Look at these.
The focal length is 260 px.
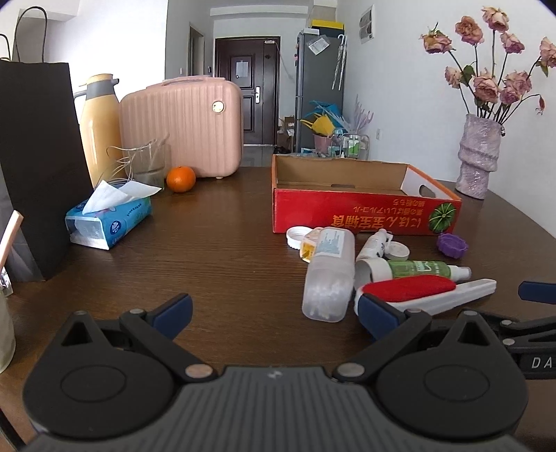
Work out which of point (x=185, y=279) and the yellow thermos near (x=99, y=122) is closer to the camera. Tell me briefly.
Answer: point (x=185, y=279)
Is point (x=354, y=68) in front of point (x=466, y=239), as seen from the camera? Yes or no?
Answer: no
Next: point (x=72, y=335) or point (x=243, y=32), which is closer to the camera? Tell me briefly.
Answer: Point (x=72, y=335).
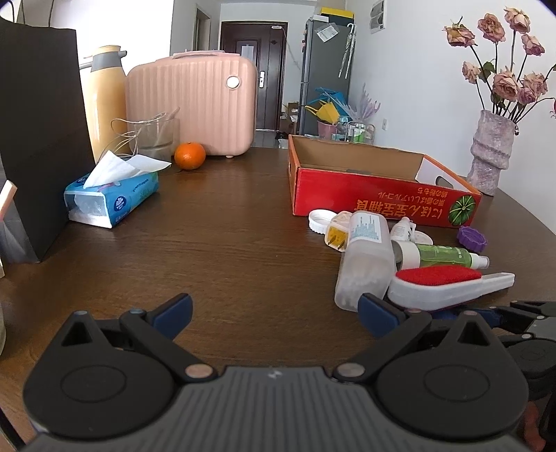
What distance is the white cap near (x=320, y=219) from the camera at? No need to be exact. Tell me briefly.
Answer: It's roughly 0.33 m from the lens.
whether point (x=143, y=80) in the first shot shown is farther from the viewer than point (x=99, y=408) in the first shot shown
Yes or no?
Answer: yes
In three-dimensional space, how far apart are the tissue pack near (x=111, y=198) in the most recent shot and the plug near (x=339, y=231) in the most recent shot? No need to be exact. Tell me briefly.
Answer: About 0.29 m, straight-line.
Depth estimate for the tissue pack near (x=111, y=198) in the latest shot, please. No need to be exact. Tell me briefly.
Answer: I'd say 0.29 m.
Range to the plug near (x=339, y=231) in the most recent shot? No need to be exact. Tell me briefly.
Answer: Maybe 0.29 m.
